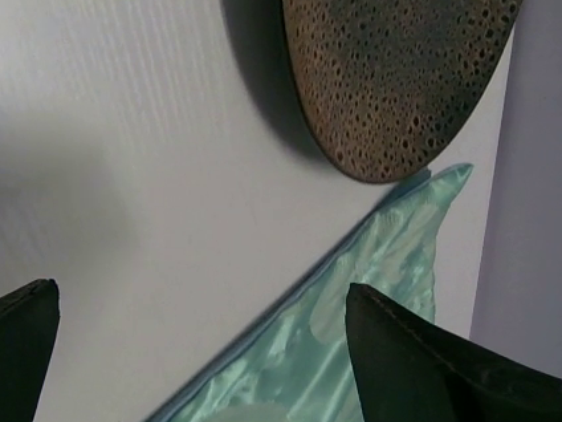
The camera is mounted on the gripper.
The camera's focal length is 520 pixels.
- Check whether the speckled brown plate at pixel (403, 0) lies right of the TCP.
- Yes
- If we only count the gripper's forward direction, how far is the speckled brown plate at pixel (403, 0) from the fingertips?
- ~17.7cm
